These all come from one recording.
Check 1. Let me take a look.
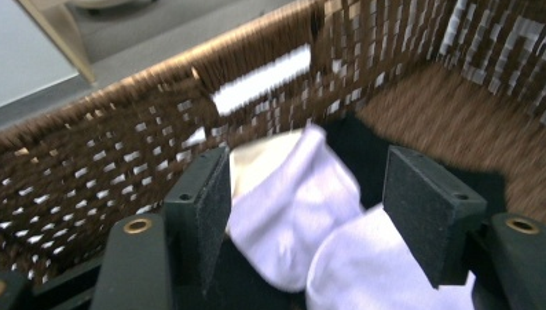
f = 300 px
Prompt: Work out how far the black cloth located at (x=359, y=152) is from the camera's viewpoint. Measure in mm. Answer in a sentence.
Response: It's roughly 197 millimeters from the lens.

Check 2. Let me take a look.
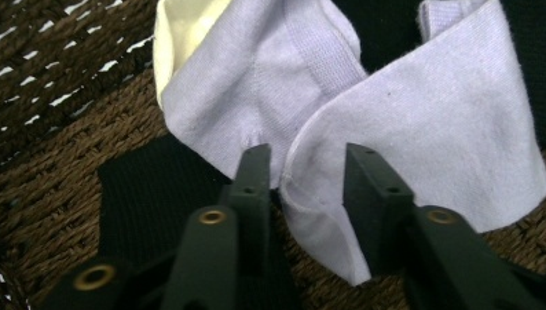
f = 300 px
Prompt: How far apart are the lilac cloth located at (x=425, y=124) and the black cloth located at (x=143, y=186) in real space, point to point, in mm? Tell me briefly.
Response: Estimated: 125 millimeters.

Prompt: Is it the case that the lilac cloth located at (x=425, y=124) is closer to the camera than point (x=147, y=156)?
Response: Yes

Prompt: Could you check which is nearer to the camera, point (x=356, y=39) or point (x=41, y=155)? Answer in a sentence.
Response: Point (x=356, y=39) is closest.

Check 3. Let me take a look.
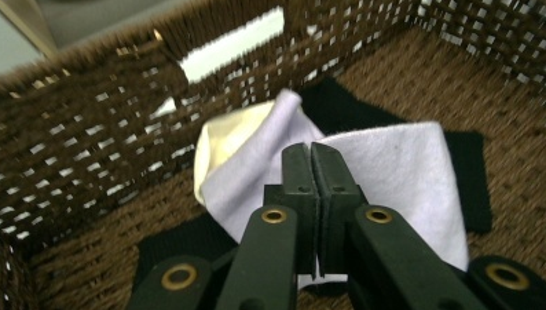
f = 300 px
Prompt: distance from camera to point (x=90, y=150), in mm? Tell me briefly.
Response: About 178 millimeters from the camera.

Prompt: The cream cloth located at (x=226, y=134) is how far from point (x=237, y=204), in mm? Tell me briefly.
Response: approx 65 millimeters

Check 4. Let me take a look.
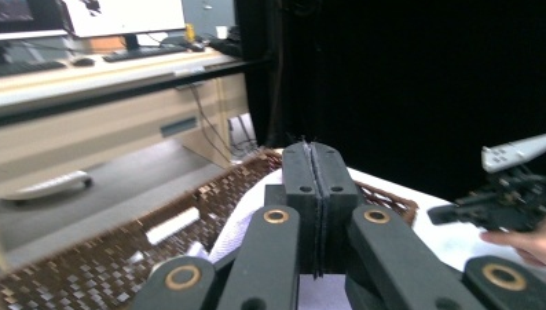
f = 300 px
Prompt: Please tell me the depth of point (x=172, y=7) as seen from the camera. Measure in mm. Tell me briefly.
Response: Roughly 1782 millimeters from the viewpoint.

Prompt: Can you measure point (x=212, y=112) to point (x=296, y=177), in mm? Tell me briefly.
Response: Estimated: 1798 millimeters.

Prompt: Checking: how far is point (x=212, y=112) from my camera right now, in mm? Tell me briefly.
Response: 1827 millimeters from the camera.

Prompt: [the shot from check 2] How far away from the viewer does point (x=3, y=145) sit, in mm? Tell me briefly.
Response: Maybe 164 millimeters.

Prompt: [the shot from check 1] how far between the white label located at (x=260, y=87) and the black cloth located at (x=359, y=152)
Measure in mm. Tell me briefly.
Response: About 80 millimeters.

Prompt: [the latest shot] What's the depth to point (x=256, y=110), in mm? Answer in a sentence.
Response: It's 1828 millimeters away.

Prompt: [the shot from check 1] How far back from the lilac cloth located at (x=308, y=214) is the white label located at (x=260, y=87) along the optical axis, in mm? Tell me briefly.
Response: Around 30 millimeters deeper.

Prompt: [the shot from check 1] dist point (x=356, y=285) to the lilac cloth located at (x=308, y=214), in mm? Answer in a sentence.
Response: They're about 48 millimeters apart.

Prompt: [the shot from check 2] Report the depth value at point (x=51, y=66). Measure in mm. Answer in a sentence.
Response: Its depth is about 141 millimeters.

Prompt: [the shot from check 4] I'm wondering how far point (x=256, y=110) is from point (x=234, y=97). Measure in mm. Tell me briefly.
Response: Looks like 187 millimeters.

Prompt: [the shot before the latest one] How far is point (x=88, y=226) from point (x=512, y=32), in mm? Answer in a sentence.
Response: They're about 345 millimeters apart.

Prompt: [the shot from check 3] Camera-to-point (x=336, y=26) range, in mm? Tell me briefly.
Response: Approximately 228 millimeters.

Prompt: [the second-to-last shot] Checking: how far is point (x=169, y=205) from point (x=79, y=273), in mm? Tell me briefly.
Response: Straight line: 71 millimeters.

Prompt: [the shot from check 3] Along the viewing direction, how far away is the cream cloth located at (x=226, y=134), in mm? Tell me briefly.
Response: Roughly 217 millimeters from the viewpoint.

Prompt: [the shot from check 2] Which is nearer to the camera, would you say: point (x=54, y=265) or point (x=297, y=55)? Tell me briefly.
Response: Should be point (x=297, y=55).

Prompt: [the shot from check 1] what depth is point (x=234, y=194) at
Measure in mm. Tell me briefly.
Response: About 214 millimeters from the camera.

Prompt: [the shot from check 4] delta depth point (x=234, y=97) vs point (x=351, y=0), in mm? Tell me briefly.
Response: Around 529 millimeters deeper.

